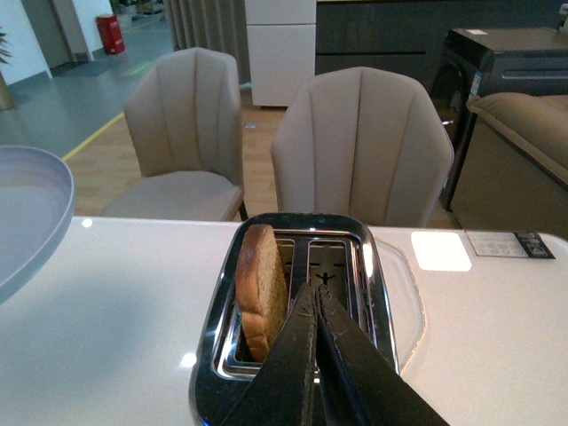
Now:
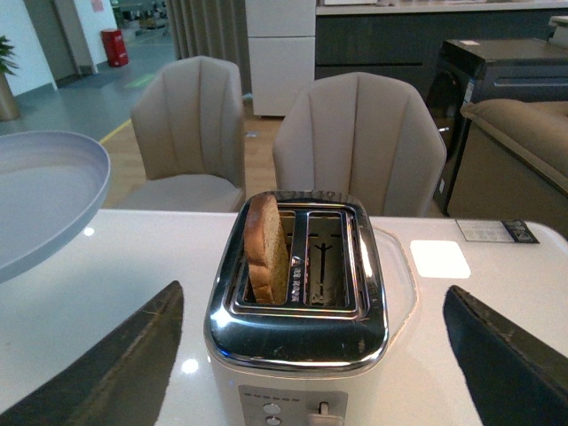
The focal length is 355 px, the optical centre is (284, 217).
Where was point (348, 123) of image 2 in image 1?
[350, 122]
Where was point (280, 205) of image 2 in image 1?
[277, 232]
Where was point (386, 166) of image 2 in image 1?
[390, 166]
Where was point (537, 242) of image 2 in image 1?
[552, 258]
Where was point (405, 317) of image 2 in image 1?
[413, 346]
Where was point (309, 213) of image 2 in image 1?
[309, 242]
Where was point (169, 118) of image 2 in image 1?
[163, 113]
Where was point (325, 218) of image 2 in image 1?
[327, 247]
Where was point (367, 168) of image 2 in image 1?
[370, 168]
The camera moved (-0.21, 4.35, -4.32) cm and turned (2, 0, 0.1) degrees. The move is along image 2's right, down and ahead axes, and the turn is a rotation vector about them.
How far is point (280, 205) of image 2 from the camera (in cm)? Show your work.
Match in image 1: (277, 232)
Lens distortion: small
Without the rotation = (277, 232) rotated by (-2, 0, -0.1) degrees = (277, 244)
Disparity in y = 244 - 205 = 39 px
Pixels from centre = 244 - 217 = 27 px
Depth = (focal length * move down - pixels from centre * move ahead) / disparity = (355 * 4.35 - 27 * (-4.32)) / 39 = (1544.25 - (-116.64)) / 39 = 1660.89 / 39 = 42.6 cm
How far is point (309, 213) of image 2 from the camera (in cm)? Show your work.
Match in image 1: (309, 242)
Lens distortion: small
Without the rotation = (309, 242) rotated by (-2, 0, -0.1) degrees = (309, 254)
Disparity in y = 254 - 213 = 41 px
Pixels from centre = 254 - 217 = 37 px
Depth = (focal length * move down - pixels from centre * move ahead) / disparity = (355 * 4.35 - 37 * (-4.32)) / 41 = (1544.25 - (-159.84)) / 41 = 1704.09 / 41 = 41.6 cm
